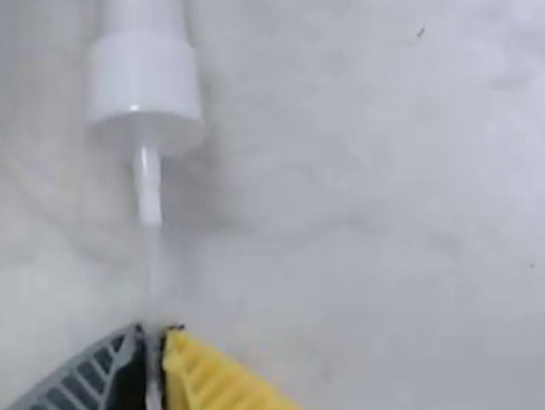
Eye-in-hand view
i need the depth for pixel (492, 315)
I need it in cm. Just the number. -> 14.7
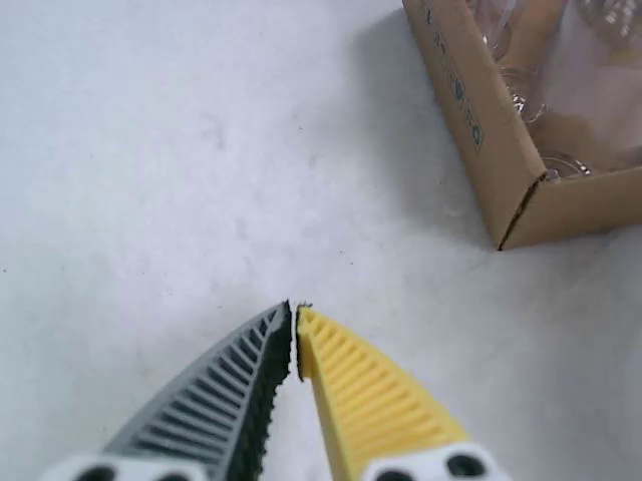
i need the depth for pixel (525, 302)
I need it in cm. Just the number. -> 17.6
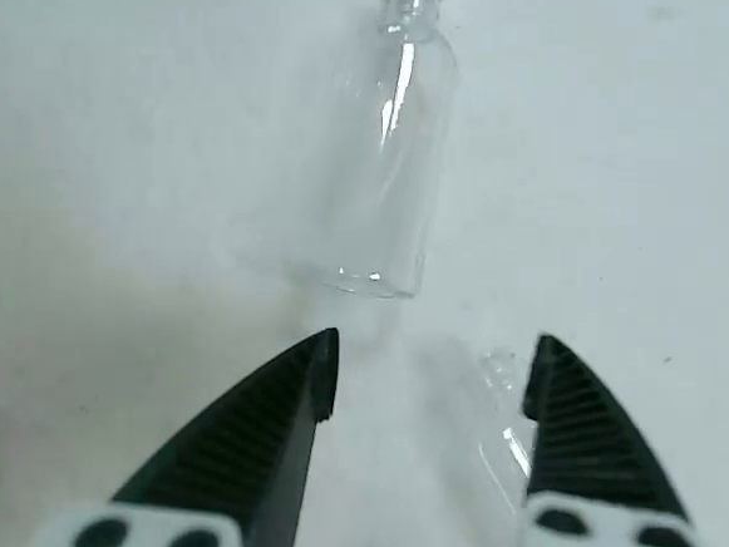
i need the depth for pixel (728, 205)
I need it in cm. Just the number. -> 21.1
